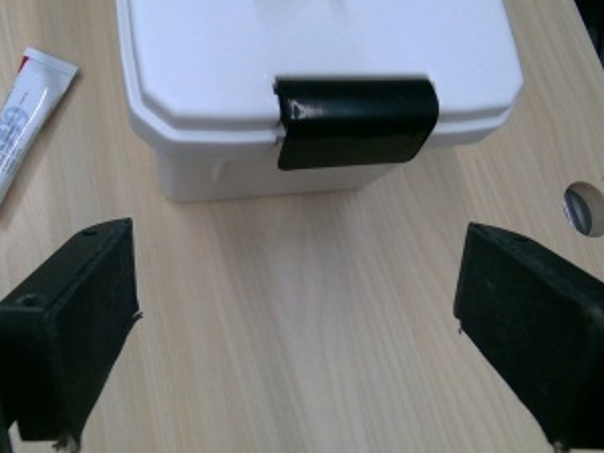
<question>If this photo were rotated 180 degrees, would the black end latch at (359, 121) end up to the left or right of the tube?
[1] right [2] left</question>
<answer>[2]</answer>
<question>If depth is the z coordinate along the optical axis, pointing away from the lens, is the depth of the tube higher than that of the lid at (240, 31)?
[1] no [2] yes</question>
<answer>[2]</answer>
<question>Which is nearer the right edge of the frame, the tube or the lid?
[1] the tube [2] the lid</question>
<answer>[2]</answer>
<question>Sweeping the black end latch farther from the lid: fingers go on which side of the black end latch, left or right, in the camera view?
[1] right [2] left</question>
<answer>[2]</answer>
